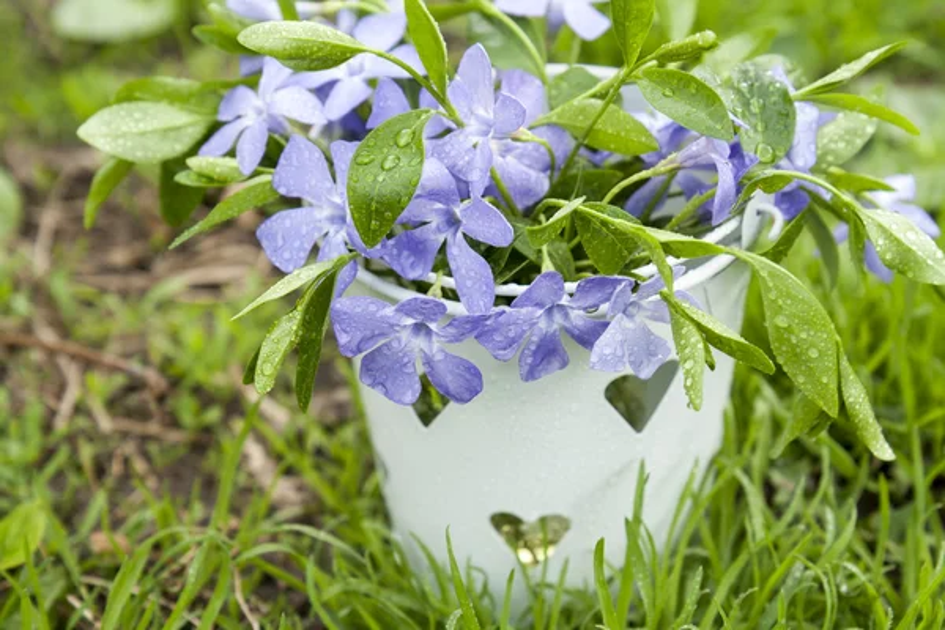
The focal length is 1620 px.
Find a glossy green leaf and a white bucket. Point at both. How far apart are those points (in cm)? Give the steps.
Glossy green leaf: pixel (799, 333), depth ≈ 37.6 cm
White bucket: pixel (553, 446), depth ≈ 42.6 cm
Gap across the image ≈ 6.2 cm
Depth gap = 42.6 − 37.6 = 5.0 cm
Straight-line distance = √(gap across the image² + depth gap²) = √(6.2² + 5.0²) = 8.0 cm
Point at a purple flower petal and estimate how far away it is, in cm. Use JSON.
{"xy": [470, 274], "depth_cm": 37.0}
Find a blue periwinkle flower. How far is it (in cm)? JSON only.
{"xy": [407, 347], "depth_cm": 38.8}
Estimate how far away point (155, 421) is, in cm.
58.6
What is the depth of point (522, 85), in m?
0.41
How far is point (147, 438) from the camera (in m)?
0.58
